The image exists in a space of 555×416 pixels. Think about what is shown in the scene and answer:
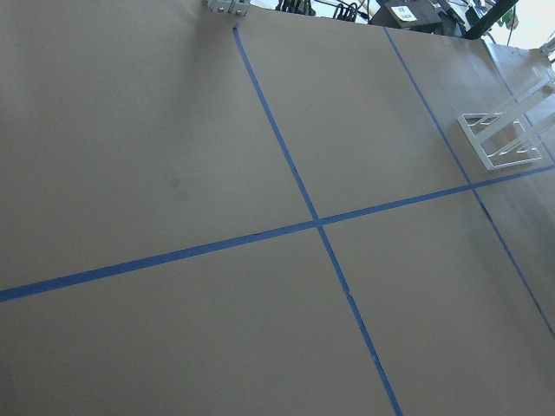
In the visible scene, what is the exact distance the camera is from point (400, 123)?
0.751 m

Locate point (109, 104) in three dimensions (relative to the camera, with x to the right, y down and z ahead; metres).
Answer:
(-0.199, -0.126, 0.477)

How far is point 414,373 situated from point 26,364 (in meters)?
0.434

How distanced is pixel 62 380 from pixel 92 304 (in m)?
0.067

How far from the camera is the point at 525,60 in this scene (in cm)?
122.8

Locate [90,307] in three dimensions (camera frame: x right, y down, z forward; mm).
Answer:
(-174, 90, 375)

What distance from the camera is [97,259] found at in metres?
0.396

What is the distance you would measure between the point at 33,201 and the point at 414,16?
1038 millimetres

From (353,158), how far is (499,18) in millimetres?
887

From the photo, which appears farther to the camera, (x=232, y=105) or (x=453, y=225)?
(x=453, y=225)

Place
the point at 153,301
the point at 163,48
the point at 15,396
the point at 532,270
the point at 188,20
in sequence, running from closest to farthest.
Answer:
1. the point at 15,396
2. the point at 153,301
3. the point at 163,48
4. the point at 188,20
5. the point at 532,270

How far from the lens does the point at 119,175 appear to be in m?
0.445

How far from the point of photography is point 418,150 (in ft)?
2.436

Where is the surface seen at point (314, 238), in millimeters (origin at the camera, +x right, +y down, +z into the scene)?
(48, 38, 536)

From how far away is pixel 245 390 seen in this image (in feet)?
1.341

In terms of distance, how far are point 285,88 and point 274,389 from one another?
0.439 m

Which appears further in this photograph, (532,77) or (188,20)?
(532,77)

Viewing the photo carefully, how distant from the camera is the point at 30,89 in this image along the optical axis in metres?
0.439

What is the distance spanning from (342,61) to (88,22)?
43.4 centimetres

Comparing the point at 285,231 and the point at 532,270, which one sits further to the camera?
the point at 532,270

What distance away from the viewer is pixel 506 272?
0.707 metres

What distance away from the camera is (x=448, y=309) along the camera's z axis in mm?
598

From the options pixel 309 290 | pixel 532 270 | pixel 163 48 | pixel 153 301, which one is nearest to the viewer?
pixel 153 301
